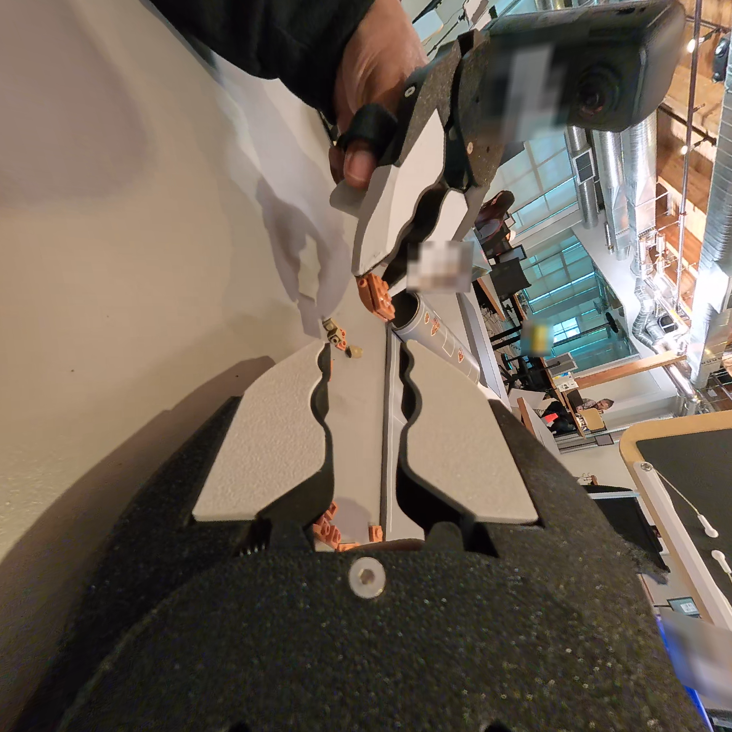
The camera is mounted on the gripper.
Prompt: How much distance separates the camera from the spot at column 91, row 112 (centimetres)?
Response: 13.5 cm

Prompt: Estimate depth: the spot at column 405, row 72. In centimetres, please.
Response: 18.0 cm

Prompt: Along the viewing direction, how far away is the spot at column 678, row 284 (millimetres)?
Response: 4480 mm

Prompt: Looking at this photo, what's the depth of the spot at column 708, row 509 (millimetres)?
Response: 392 mm

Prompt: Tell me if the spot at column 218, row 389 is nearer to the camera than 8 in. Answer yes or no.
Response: yes

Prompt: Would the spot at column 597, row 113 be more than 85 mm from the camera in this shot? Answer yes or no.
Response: yes

